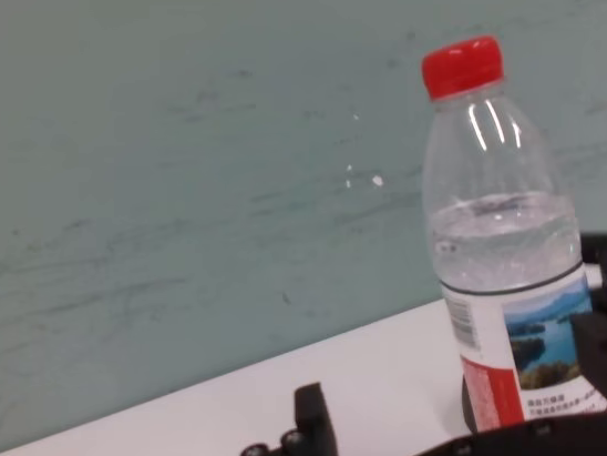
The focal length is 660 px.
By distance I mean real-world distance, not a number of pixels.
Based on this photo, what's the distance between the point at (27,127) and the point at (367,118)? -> 27.1cm
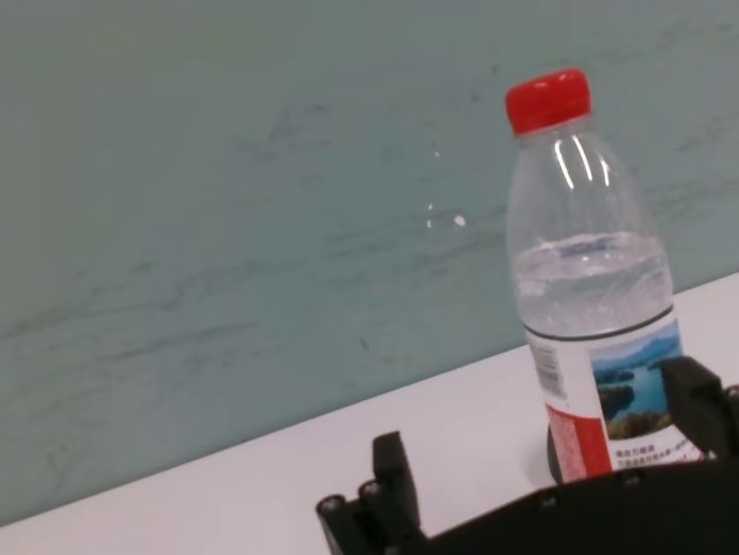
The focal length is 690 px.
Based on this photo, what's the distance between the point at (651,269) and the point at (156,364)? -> 39.8cm
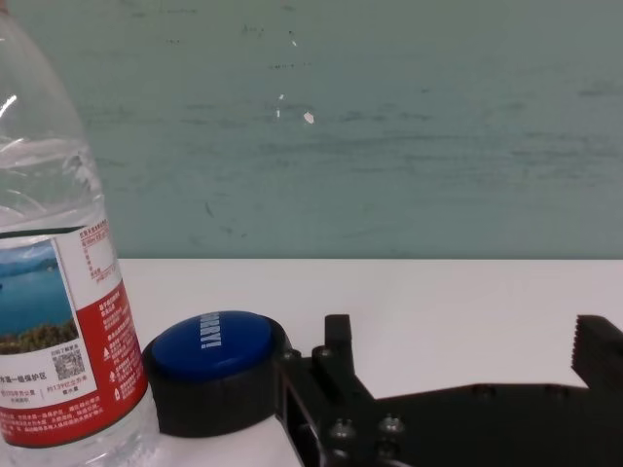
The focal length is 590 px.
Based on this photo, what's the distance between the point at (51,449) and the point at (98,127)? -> 37.0cm
